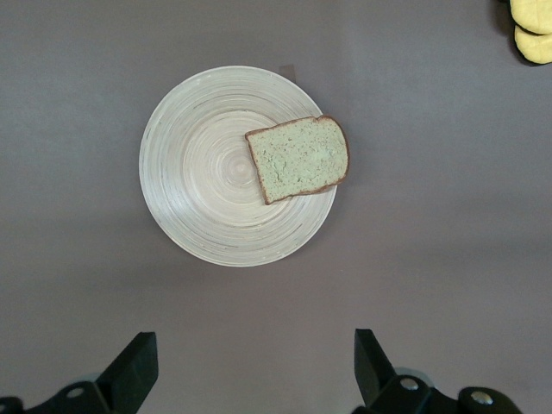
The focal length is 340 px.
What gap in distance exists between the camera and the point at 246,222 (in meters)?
0.543

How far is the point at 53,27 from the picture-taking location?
49.6 centimetres

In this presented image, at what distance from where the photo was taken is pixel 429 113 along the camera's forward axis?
1.729ft

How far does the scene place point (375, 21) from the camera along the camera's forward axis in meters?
0.502

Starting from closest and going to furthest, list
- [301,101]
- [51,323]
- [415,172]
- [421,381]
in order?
[421,381], [301,101], [415,172], [51,323]

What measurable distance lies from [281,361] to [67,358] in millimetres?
382

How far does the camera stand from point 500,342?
0.599 m

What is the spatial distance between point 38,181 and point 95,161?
0.099 m

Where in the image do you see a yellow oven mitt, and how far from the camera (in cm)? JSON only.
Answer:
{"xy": [532, 30], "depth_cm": 48.4}

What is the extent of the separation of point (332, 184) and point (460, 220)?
0.242 meters

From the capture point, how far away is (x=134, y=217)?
1.812ft

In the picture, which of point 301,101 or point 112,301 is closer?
point 301,101

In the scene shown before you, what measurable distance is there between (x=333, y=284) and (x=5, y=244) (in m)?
0.555

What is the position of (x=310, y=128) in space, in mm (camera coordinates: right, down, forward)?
(46, -118, 481)

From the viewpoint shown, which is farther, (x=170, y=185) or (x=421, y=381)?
(x=170, y=185)

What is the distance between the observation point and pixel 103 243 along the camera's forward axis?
55.7 centimetres

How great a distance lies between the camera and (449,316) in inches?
23.16

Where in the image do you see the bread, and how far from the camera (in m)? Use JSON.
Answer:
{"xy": [298, 159], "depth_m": 0.496}

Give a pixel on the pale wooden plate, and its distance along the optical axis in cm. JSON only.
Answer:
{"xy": [207, 172], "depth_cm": 53.3}

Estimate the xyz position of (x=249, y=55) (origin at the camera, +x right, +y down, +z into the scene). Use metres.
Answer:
(-0.045, -0.239, 0.512)
